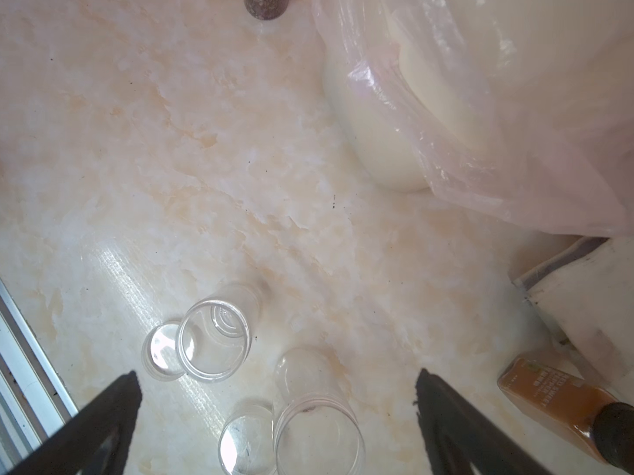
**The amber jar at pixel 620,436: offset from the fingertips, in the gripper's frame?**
Right 248 millimetres / down 134 millimetres / forward 66 millimetres.

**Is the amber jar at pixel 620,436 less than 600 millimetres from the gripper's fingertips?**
Yes.

